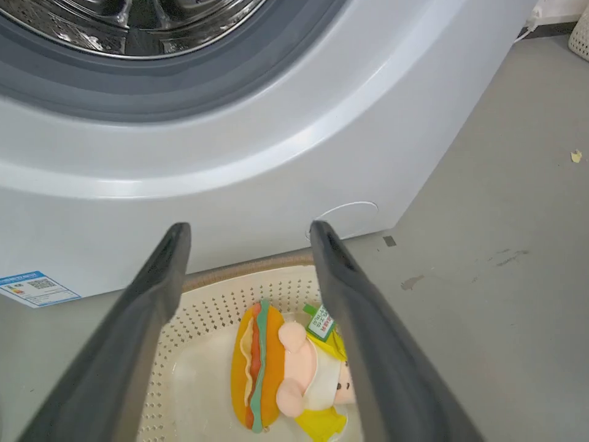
nearest pick (point [366, 201], the bun at [261, 374]) = bun at [261, 374]
point [422, 121] depth from viewpoint (inches) = 12.8
point [403, 182] z-depth (inches) = 16.5
depth at point [428, 267] (inches) = 21.3
depth to point [86, 236] (inches) = 12.4
camera range to point [277, 404] (inches) = 13.6
point-to-point distance point [422, 121]–the bun at [261, 374] (inches) = 13.0
